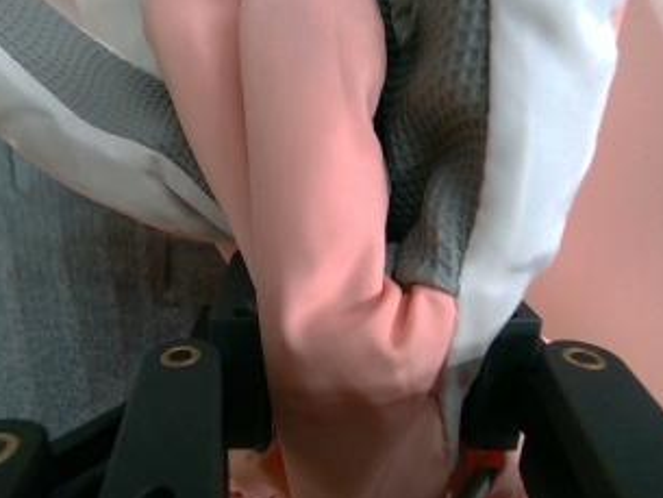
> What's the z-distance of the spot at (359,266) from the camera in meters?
Its depth is about 0.065 m.
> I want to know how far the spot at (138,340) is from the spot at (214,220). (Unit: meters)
roughly 0.095 m
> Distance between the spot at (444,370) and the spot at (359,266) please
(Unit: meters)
Around 0.021 m.
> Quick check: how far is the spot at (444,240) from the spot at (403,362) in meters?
Straight line: 0.018 m.
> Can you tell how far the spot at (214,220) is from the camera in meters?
Somewhere near 0.085 m.
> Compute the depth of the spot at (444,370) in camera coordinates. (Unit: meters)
Depth: 0.071 m.
